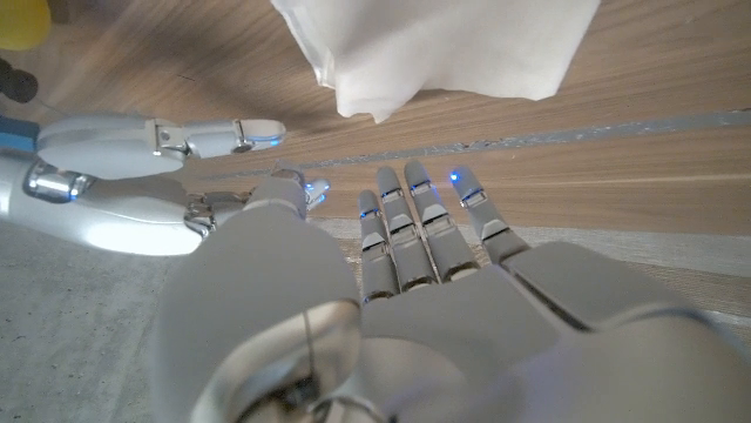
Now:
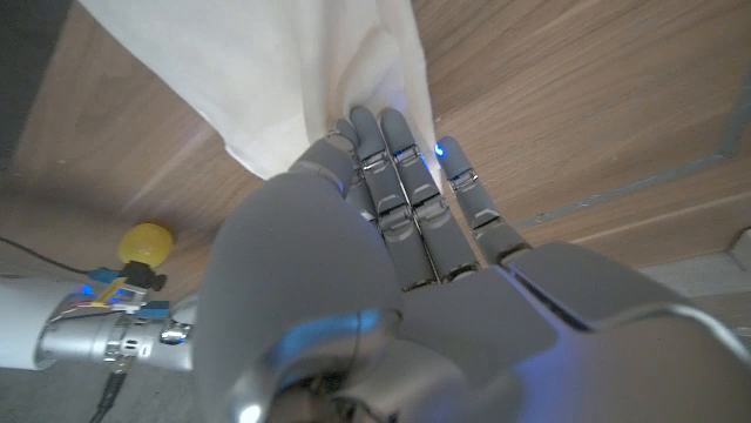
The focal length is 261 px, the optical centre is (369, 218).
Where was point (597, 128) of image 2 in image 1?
out of view
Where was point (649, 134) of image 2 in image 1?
out of view
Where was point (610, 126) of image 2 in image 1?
out of view
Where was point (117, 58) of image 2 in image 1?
out of view
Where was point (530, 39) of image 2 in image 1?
out of view
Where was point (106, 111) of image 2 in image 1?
out of view
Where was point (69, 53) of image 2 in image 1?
out of view
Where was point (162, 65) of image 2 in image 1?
out of view
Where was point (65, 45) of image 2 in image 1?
out of view
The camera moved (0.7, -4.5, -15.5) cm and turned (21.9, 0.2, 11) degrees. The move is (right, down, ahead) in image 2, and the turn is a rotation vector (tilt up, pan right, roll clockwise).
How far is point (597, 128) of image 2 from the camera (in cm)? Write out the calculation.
Match in image 1: out of view, so can't triangulate
Estimated depth ≈ 26.5 cm
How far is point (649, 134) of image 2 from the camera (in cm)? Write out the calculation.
Match in image 1: out of view, so can't triangulate
Estimated depth ≈ 26.8 cm
